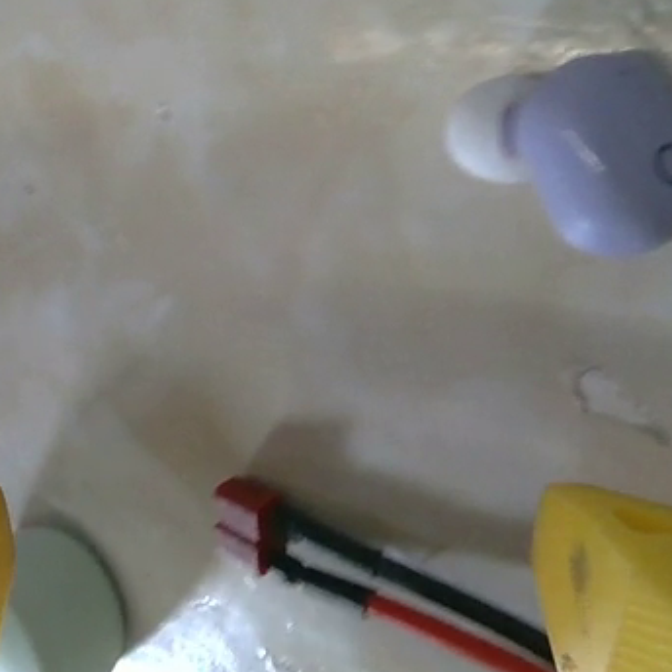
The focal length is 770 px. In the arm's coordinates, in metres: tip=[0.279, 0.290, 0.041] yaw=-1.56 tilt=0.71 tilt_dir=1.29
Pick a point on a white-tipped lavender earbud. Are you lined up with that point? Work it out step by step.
White-tipped lavender earbud: at (610, 147)
Going straight down, the gripper lands at: (396, 423)
Error right in the picture ≈ 0.029 m
Error up in the picture ≈ 0.046 m
Picture right, in the arm's axes = (cos(yaw), sin(yaw)) = (cos(-1.56), sin(-1.56)) = (0.011, -1.000)
Picture up, in the arm's axes = (-sin(yaw), cos(yaw)) = (1.000, 0.011)
Move = error right × picture right + error up × picture up = 0.029 × (0.011, -1.000) + 0.046 × (1.000, 0.011) = (0.046, -0.028) m
Goal = tip + move = (0.279, 0.290) + (0.046, -0.028) = (0.325, 0.262) m
Distance to move = √(0.046² + (-0.028)²) = 0.054 m
Lined up (within 0.02 m)? 0.054 ≥ 0.02, so no
